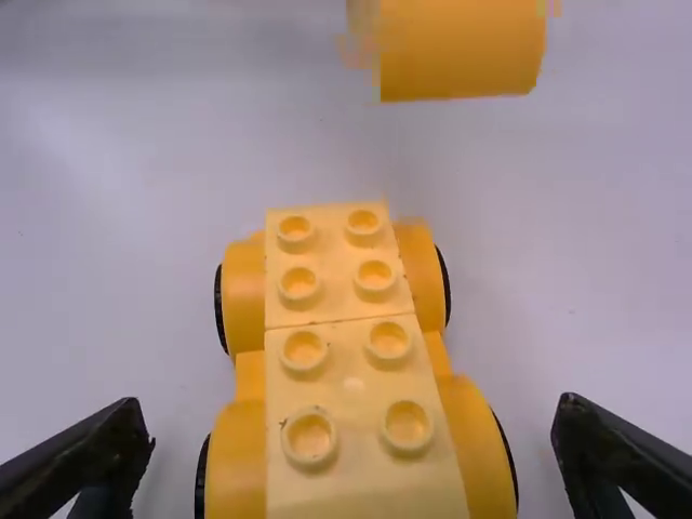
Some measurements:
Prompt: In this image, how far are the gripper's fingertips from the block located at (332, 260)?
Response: 0.036 meters

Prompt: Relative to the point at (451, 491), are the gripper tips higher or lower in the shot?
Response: higher

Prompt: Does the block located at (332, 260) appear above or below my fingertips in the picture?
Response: above

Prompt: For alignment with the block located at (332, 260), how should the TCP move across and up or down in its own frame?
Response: left: 0.004 meters / up: 0.032 meters

